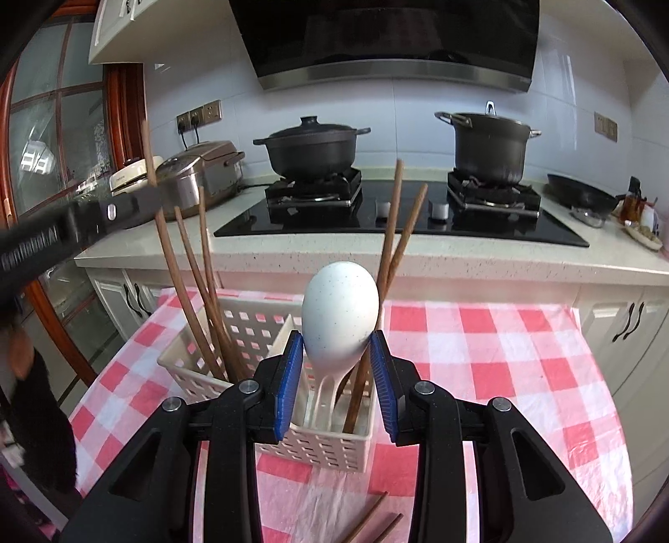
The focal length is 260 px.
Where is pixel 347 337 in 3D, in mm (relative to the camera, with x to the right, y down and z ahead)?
(5, 27, 110)

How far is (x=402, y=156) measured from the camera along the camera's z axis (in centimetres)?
80.7

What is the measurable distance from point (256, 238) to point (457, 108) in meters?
0.778

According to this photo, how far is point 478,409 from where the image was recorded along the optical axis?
67mm

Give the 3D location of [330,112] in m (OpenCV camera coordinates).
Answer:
(-0.020, -0.571, 0.768)

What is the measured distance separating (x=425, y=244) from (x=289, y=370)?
337 millimetres

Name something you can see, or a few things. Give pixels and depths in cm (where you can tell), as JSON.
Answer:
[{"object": "black hob", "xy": [402, 217]}, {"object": "red-and-white checked tablecloth", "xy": [481, 368], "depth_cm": 27.7}, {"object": "white spoon", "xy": [341, 309], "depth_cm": 10.8}, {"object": "dark sleeve", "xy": [38, 439]}, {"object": "rice cooker", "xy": [201, 176], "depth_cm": 64.2}]

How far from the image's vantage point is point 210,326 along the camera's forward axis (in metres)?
0.196

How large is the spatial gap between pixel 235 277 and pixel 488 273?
439 millimetres

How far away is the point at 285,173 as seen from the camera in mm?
578

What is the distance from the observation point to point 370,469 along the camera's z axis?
0.633ft

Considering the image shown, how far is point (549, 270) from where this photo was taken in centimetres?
30.9

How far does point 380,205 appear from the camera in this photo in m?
0.446

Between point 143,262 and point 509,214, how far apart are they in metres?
0.854

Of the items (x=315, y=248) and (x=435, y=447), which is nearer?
(x=435, y=447)

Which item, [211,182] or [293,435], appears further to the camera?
[211,182]

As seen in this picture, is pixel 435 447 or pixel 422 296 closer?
pixel 435 447

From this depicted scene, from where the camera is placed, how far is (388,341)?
13.44 inches
